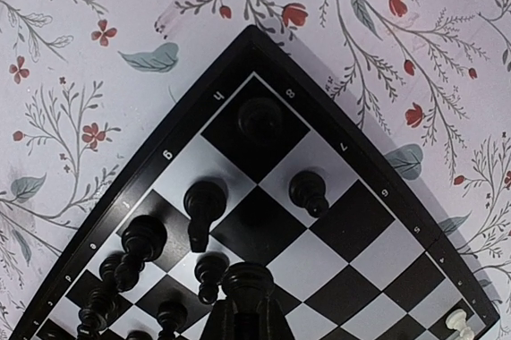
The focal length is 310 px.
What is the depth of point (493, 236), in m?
0.158
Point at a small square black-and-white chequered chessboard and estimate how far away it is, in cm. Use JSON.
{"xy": [370, 276], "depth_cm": 14.1}
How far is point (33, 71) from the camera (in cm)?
12.8
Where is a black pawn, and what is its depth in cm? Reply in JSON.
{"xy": [306, 184], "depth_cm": 12.1}
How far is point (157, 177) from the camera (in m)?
0.125
